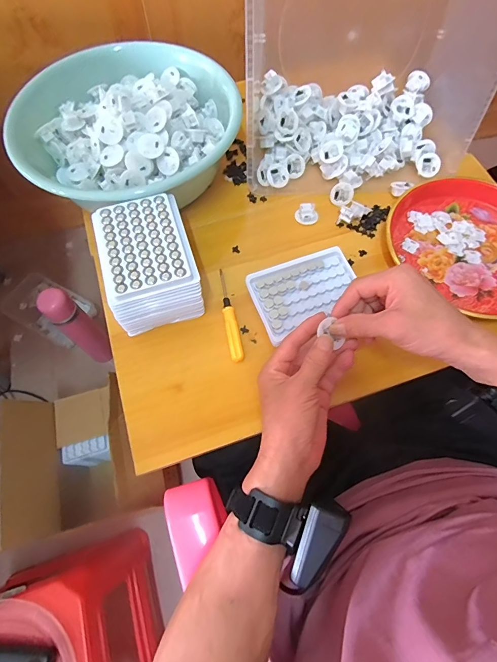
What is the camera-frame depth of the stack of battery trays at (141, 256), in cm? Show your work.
Edges: (129, 200), (160, 326)
Physical size parallel to the image plane ≈ 15.5 cm
Size in pixels = √((160 − 129)² + (326 − 200)²) = 130 px
Focal length ≈ 350 px
Depth = focal length × physical size / size in pixels = 350 × 15.5 / 130 = 41.7 cm
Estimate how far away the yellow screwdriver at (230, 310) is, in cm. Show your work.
Edges: (220, 269), (237, 363)
Physical size parallel to the image plane ≈ 11.9 cm
Size in pixels = √((237 − 220)² + (363 − 269)²) = 96 px
Depth = focal length × physical size / size in pixels = 350 × 11.9 / 96 = 43.4 cm
